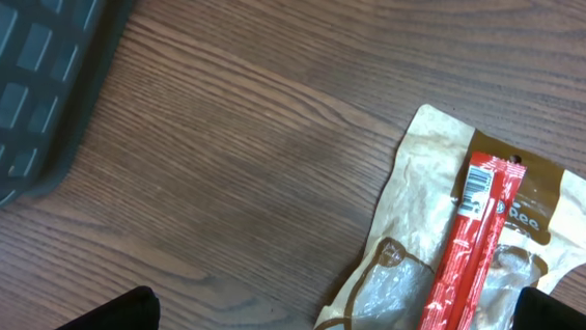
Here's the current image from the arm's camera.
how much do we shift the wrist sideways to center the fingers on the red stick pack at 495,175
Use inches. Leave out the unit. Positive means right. 4
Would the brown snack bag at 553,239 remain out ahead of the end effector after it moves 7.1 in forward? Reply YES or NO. NO.
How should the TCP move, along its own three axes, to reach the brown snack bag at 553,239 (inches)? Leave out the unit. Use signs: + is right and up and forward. (6, -2, 5)
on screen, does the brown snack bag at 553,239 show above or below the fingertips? Above.
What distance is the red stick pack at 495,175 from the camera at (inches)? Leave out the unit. 8
